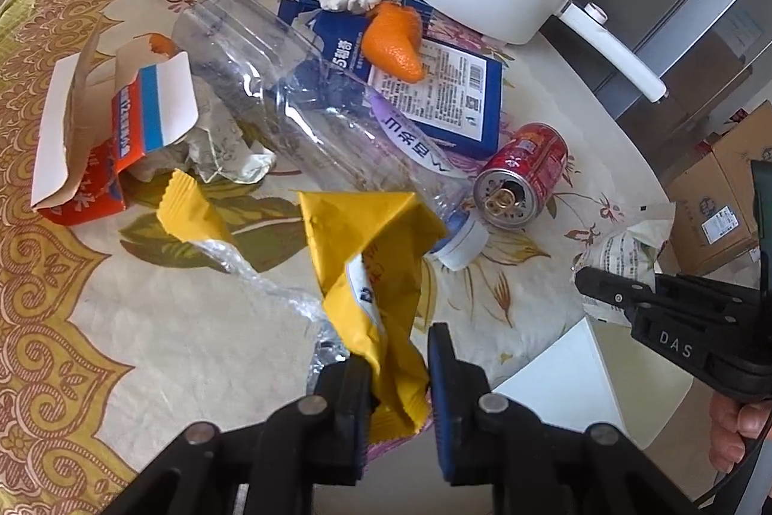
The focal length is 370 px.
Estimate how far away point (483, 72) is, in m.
0.274
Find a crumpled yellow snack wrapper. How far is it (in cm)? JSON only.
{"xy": [367, 260], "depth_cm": 11.6}
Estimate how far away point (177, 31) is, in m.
0.164
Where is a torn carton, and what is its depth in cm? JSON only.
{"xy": [113, 129], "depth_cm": 14.6}
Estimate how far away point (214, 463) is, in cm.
5.9
